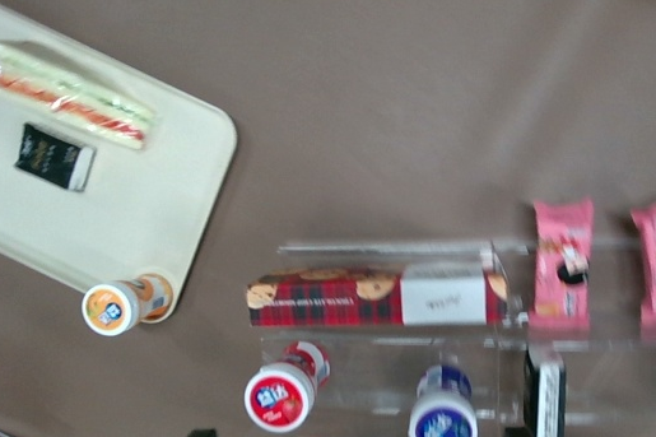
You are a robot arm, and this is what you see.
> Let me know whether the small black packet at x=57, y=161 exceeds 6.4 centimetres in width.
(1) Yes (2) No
2
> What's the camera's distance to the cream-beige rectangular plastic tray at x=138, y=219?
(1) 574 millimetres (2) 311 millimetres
1
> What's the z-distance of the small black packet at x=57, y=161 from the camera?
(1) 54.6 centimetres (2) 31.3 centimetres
1
